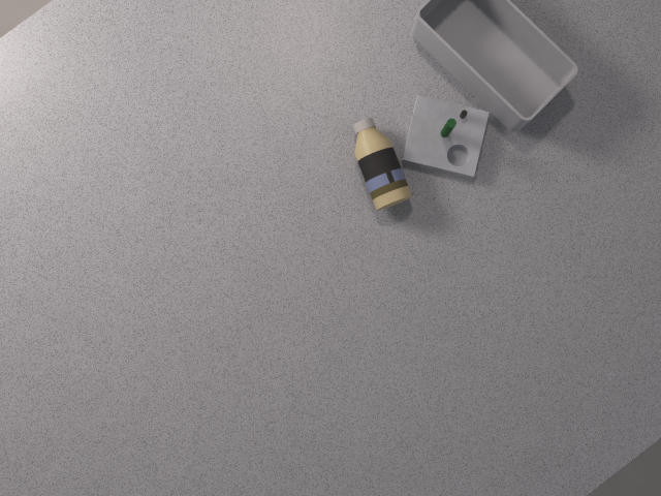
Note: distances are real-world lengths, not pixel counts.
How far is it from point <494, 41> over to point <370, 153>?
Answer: 26 cm
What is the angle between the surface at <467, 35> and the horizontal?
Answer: 0°
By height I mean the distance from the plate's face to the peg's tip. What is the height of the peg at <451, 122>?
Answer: 7 cm
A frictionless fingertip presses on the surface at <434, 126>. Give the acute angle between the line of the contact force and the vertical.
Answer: 0°
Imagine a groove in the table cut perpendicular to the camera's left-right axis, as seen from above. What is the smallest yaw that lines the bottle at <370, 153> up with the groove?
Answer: 20°
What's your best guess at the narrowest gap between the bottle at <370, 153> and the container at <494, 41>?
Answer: 13 cm
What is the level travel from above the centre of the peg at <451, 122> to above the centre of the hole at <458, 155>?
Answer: 4 cm
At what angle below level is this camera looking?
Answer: 86°
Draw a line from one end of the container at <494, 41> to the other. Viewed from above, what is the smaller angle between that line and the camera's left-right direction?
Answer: 45°
